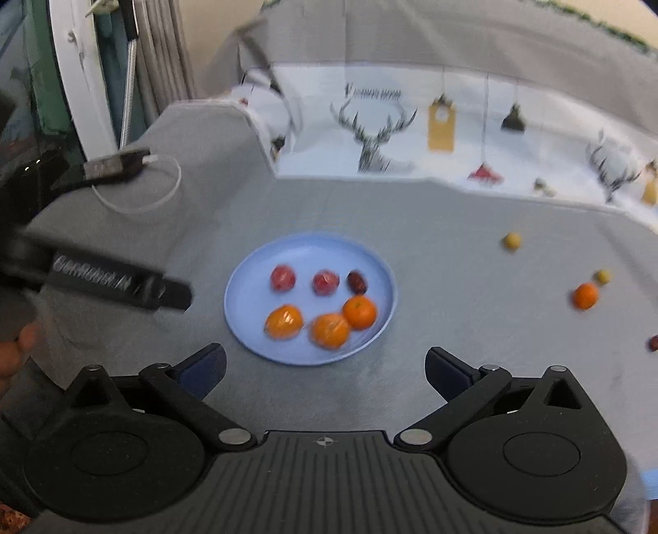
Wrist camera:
sensor-to-point at (x=389, y=351) distance ... 12 inches.
camera depth of the point at (x=99, y=148) ... 33 inches.
camera proximity the point at (x=536, y=327) vs the point at (x=515, y=196) ... The point at (x=536, y=327).
range the point at (x=515, y=196) to the point at (x=317, y=79) ... 19 inches.
distance from camera to the point at (x=317, y=79) ... 23 inches.
camera-to-point at (x=204, y=113) distance ... 18 inches.
the point at (x=443, y=86) depth (from camera) ... 21 inches.
